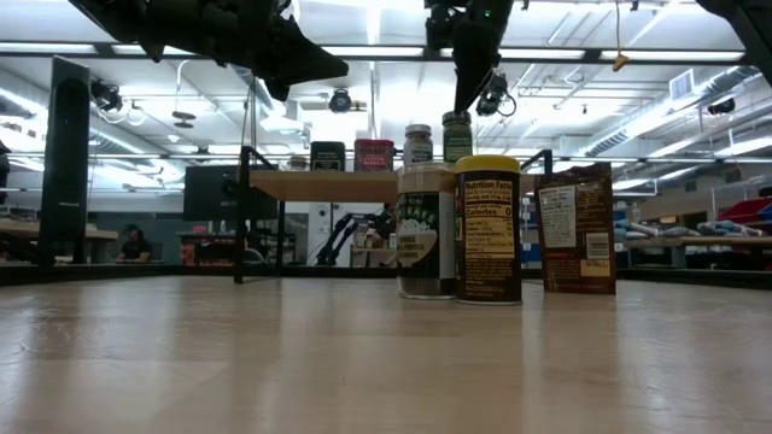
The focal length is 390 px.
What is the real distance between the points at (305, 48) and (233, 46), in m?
0.075
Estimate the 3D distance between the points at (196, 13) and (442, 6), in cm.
32.0
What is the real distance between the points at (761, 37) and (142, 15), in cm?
65.3
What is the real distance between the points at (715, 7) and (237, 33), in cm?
54.1
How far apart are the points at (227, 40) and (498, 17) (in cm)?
36.5
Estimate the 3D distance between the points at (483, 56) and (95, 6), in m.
0.441
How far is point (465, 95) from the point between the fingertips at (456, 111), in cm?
3.6
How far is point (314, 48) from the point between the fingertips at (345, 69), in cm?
4.1
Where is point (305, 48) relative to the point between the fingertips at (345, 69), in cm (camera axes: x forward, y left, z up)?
-2.0, 4.2, 1.5
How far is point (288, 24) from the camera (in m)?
0.411
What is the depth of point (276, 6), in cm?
45.1
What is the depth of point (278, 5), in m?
0.452
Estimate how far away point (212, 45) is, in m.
0.411
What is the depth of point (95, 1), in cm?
38.9
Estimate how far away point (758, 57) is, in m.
0.428
